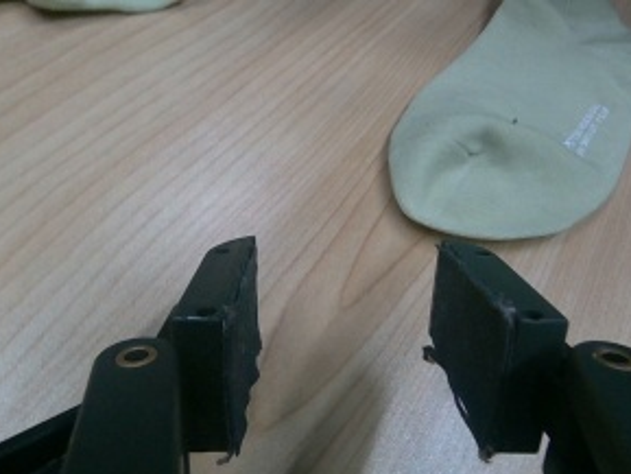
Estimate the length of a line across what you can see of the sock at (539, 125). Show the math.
Real size ≈ 7.6 cm
Endpoints: (452, 65), (616, 178)
Size in pixels = √((616 - 452)² + (178 - 65)²) = 199 px
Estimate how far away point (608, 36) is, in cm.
22.8
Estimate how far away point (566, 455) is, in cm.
6.7
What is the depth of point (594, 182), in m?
0.166
